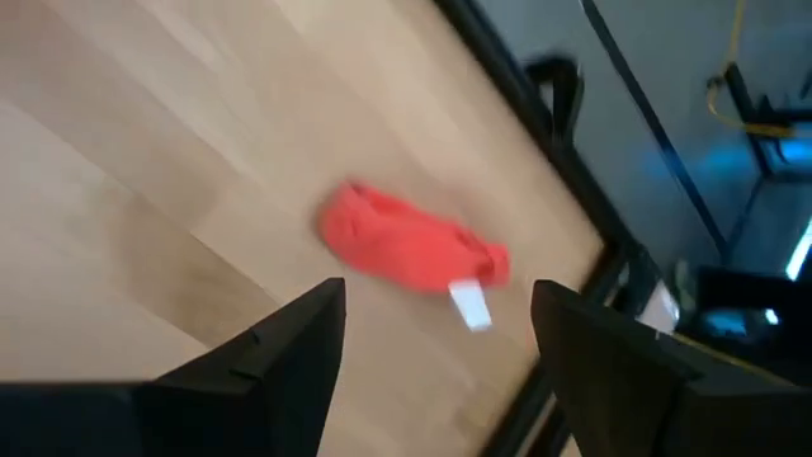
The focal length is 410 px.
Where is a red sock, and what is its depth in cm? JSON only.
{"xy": [409, 251], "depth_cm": 29.5}
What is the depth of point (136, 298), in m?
0.248
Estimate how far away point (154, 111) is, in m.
0.246
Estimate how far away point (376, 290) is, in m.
0.325
